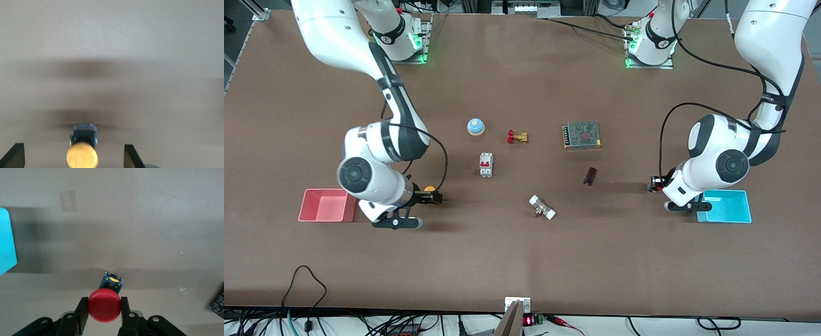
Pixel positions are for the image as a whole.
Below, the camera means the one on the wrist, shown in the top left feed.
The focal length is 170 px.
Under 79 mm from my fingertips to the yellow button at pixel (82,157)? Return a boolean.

true

